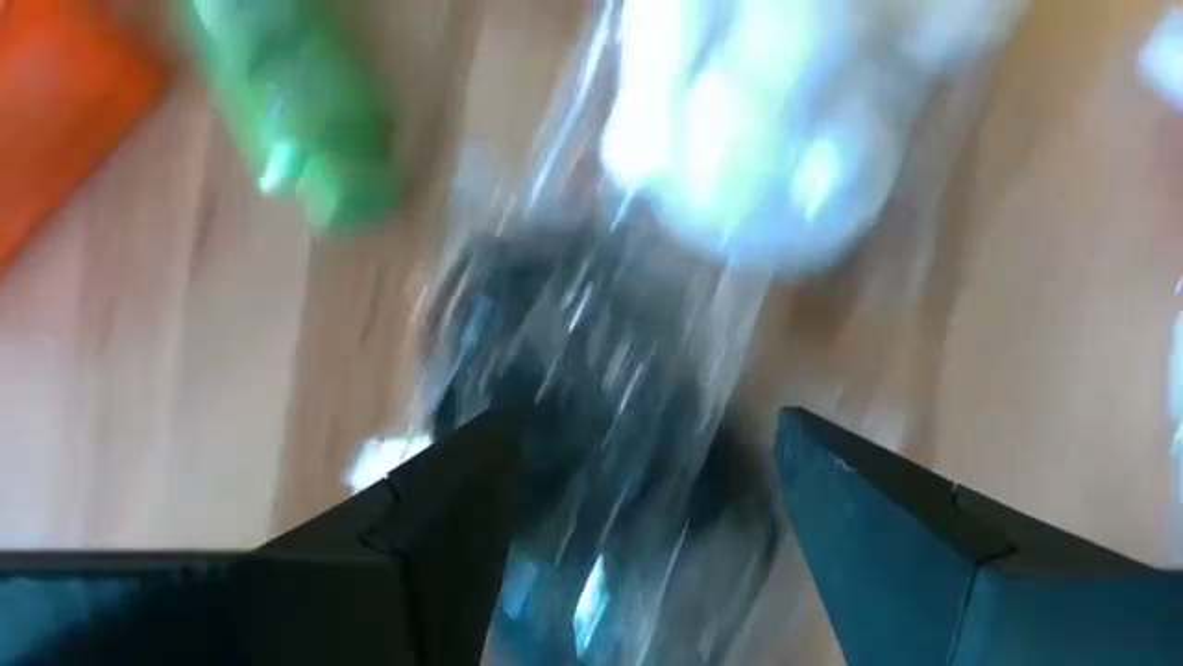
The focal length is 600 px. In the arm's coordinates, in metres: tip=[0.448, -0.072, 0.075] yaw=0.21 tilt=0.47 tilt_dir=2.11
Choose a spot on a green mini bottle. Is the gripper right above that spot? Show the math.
Green mini bottle: pixel (309, 121)
Spot straight below the gripper: (665, 427)
Offset right in the image ~ -0.092 m
Offset up in the image ~ 0.081 m
Image right, in the arm's axes = (cos(yaw), sin(yaw)) = (cos(0.21), sin(0.21)) = (0.978, 0.208)
Image up, in the arm's axes = (-sin(yaw), cos(yaw)) = (-0.208, 0.978)
Move = offset right * image right + offset up * image up = -0.092 * (0.978, 0.208) + 0.081 * (-0.208, 0.978) = (-0.107, 0.060) m
Target = tip + move = (0.448, -0.072) + (-0.107, 0.060) = (0.341, -0.012) m
Distance to move = sqrt((-0.107)**2 + 0.060**2) = 0.123 m
Lined up (within 0.02 m)? 0.123 >= 0.02, so no
